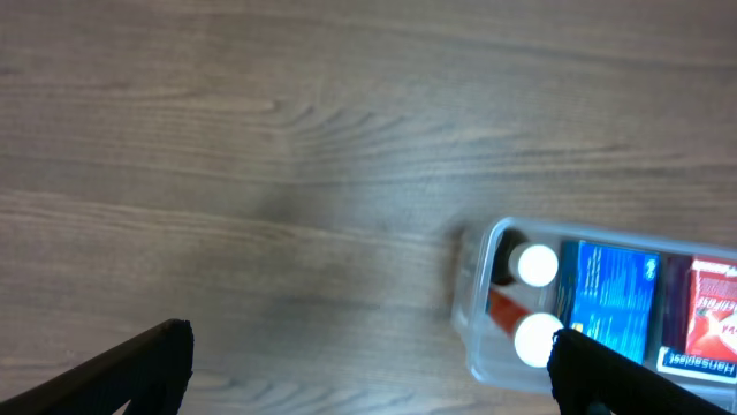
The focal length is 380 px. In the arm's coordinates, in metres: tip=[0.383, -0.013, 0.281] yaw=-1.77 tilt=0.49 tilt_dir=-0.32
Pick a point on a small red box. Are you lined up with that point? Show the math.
Small red box: at (712, 307)
Spot straight below the gripper: (351, 250)
Offset right in the picture ≈ 0.312 m
Offset up in the picture ≈ -0.043 m
Picture right, in the arm's axes = (cos(yaw), sin(yaw)) = (cos(-1.77), sin(-1.77)) = (-0.198, -0.980)
Picture up, in the arm's axes = (-sin(yaw), cos(yaw)) = (0.980, -0.198)
Move = offset right × picture right + offset up × picture up = 0.312 × (-0.198, -0.980) + (-0.043) × (0.980, -0.198) = (-0.104, -0.297) m
Target = tip + move = (0.383, -0.013) + (-0.104, -0.297) = (0.279, -0.310) m
Length of the move = √((-0.104)² + (-0.297)²) = 0.315 m
Lined up (within 0.02 m)? 0.315 ≥ 0.02, so no
